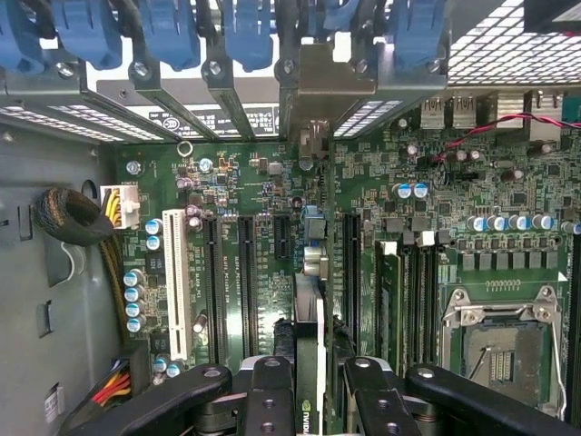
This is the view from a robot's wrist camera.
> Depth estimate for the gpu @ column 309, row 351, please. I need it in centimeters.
around 13.2 centimeters
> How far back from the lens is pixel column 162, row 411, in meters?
around 0.079 meters
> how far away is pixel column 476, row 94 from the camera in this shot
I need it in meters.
around 0.184 meters
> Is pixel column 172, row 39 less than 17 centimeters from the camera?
yes
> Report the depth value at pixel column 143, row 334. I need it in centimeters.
around 21.3 centimeters
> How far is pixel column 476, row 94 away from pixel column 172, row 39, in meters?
around 0.161 meters
